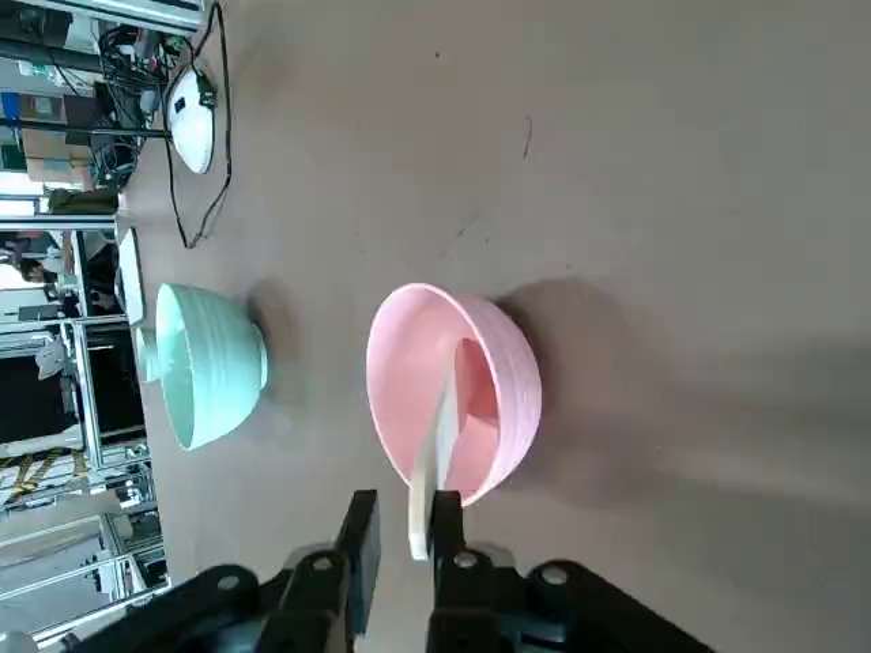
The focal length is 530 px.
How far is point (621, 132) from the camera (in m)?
0.23
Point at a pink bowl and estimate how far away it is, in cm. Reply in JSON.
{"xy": [422, 323], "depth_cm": 31.5}
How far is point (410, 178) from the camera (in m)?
0.37
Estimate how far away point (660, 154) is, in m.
0.22
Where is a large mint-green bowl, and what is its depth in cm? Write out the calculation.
Pixel: (210, 346)
Edges: (203, 290), (223, 434)
Apparent size = sqrt((223 - 203)^2 + (434 - 290)^2) = 145 px
Actual size: about 16.5 cm
Depth = focal length * actual size / apparent size = 530 * 16.5 / 145 = 60.3 cm
